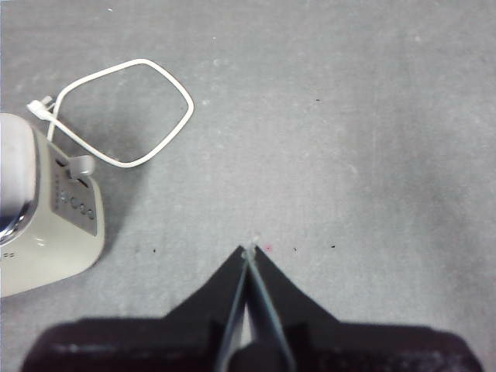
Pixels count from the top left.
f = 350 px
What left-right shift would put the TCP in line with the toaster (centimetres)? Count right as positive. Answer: -21.2
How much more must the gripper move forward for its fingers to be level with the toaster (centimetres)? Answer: 21.2
